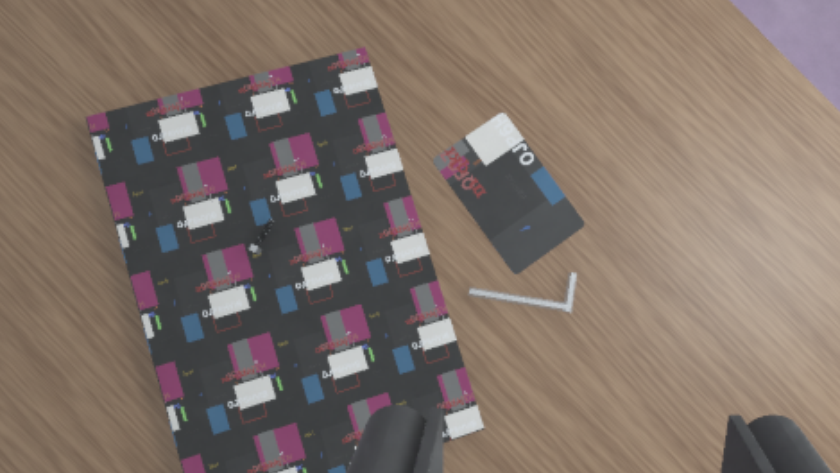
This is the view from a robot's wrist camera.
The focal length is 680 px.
> What's the left-right separation from the fingertips to the hex key @ (532,300)?
2 millimetres left
> Along the direction of approach, how far does the hex key @ (532,300) lie ahead of the tips?
292 millimetres
> Follow the gripper's pointing line: does it get within 50 millimetres of the card @ (509,192)? Reply YES or NO.
YES
> Work out how far left or right the bolt @ (260,239) is from the claw.
152 millimetres left
> What side-to-side motion aligns the claw with the spot at (205,292)?
182 millimetres left
> What forward distance along the gripper's pointing direction separates the fingertips from the bolt @ (260,239)?
277 millimetres
> How far forward is the book @ (289,310), measured from the fingertips along where the gripper points?
267 millimetres
> The card @ (509,192) — depth?
410 millimetres
